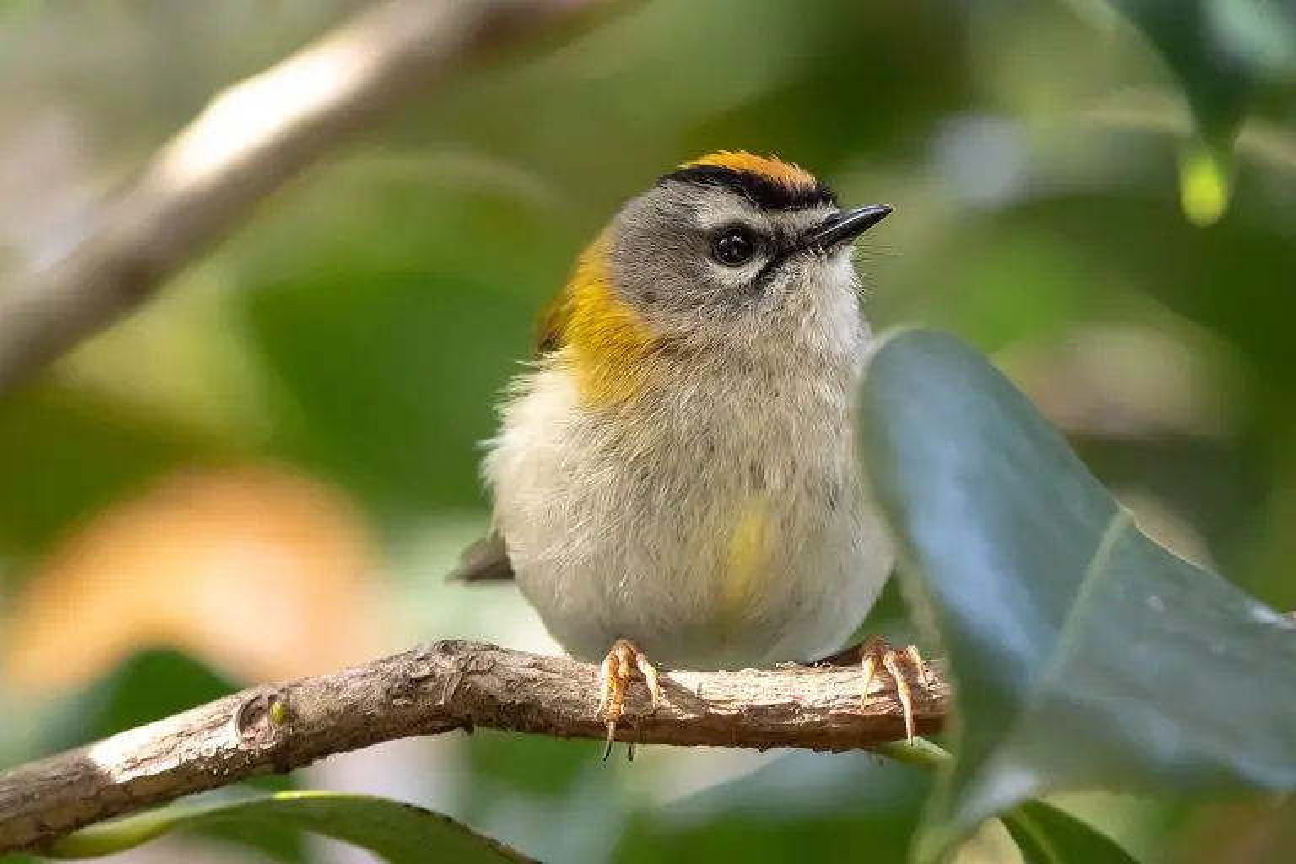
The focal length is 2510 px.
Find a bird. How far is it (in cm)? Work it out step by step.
Location: (697, 439)
Edges: (631, 753), (733, 151)
Apparent size = √((733 - 631)² + (753 - 151)²) = 611 px
Actual size ≈ 6.5 cm
Distance from the camera = focal length · actual size / apparent size = 2510 · 6.5 / 611 = 26.7 cm
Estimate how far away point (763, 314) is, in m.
0.278
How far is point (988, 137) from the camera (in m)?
0.301
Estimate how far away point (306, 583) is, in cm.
36.5
